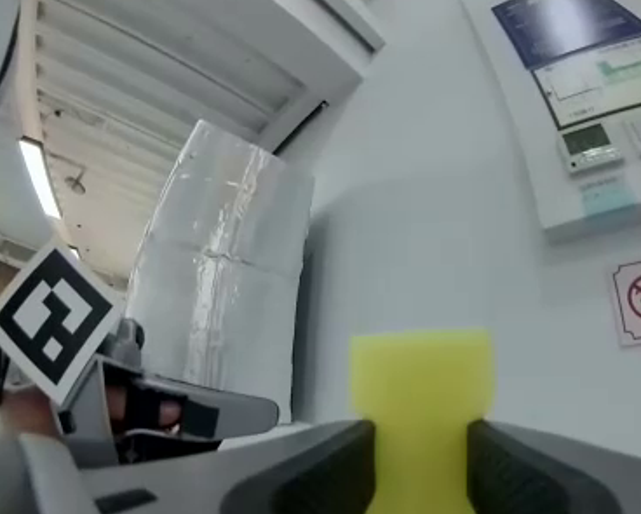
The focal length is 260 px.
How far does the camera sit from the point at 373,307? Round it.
22 in
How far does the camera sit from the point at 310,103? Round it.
55 in
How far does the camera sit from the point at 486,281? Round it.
14 in
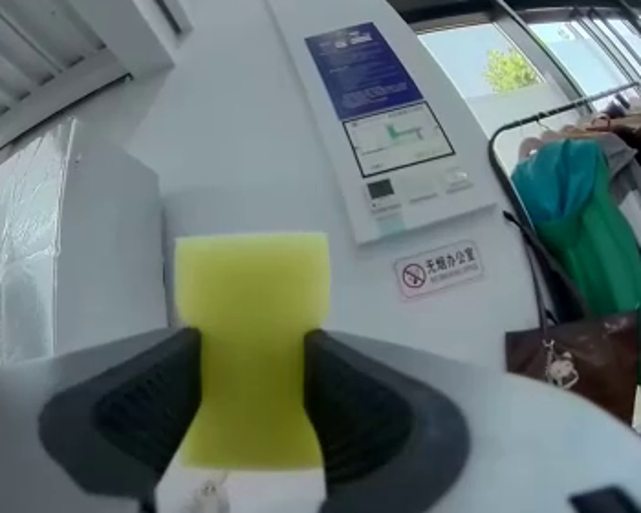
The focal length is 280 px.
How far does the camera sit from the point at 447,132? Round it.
31 in
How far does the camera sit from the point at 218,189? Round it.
33 in
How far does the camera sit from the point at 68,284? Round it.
15 in
